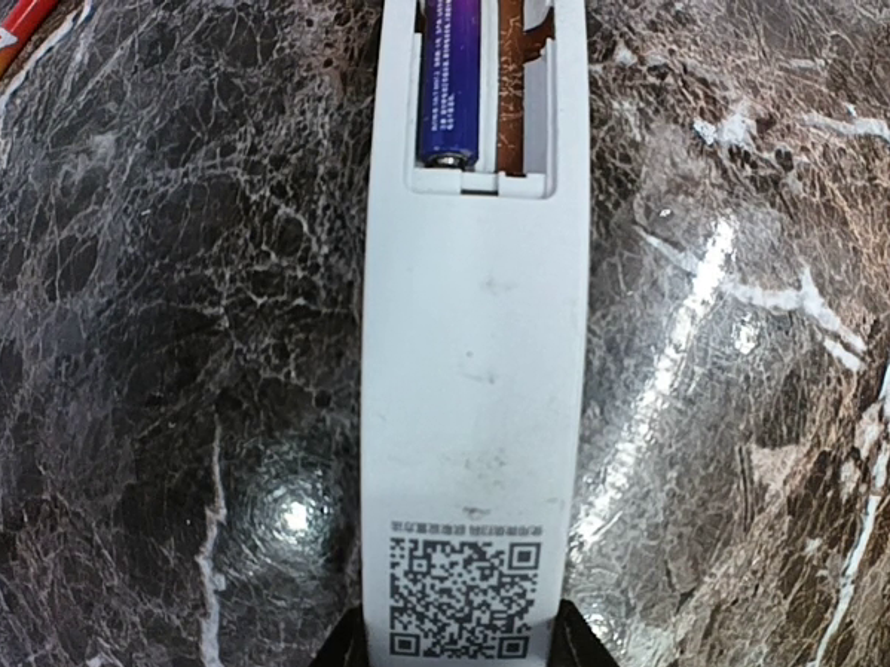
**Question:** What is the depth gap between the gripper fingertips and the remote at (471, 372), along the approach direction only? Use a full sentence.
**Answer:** In the pointing direction, the distance still to close between the jaws and the remote at (471, 372) is 0.7 cm.

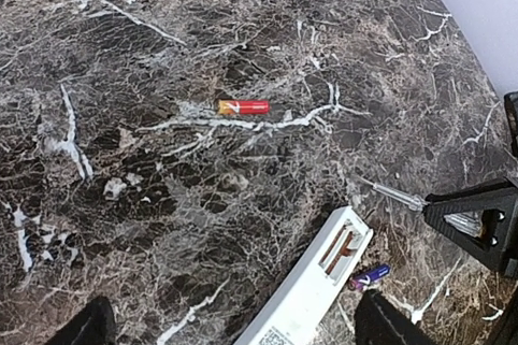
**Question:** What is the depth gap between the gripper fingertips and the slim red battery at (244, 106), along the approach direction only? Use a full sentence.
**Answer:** In the pointing direction, the distance still to close between the jaws and the slim red battery at (244, 106) is 20.4 cm.

